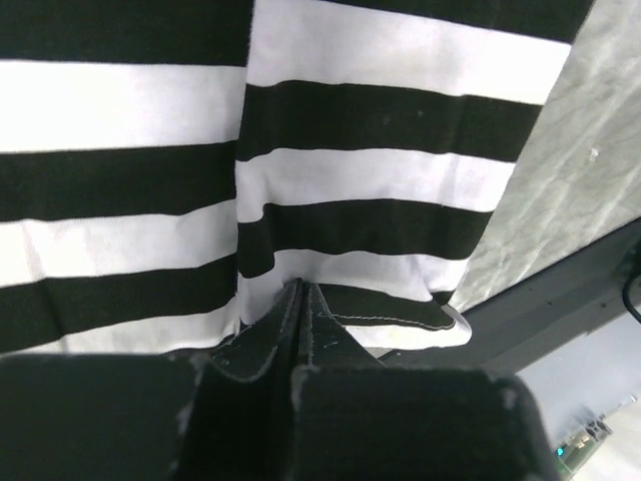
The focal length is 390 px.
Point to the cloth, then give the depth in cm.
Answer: column 381, row 180, 14.4 cm
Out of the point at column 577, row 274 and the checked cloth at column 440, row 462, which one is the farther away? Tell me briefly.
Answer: I can't spot any checked cloth.
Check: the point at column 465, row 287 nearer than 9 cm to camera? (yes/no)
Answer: no
